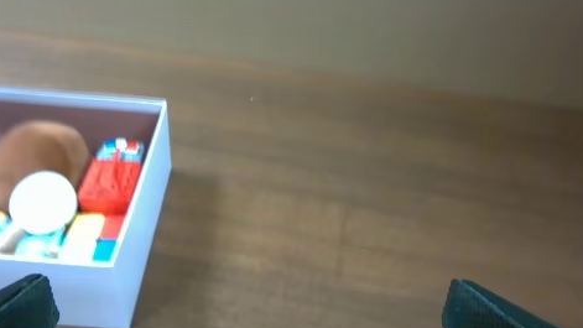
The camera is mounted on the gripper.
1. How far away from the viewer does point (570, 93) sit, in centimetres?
65.2 centimetres
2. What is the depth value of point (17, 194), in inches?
11.8 inches
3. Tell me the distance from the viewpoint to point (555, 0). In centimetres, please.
56.4 centimetres
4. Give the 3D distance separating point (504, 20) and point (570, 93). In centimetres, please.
17.0 centimetres
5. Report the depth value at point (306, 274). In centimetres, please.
37.2 centimetres
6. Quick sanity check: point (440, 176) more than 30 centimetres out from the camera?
yes
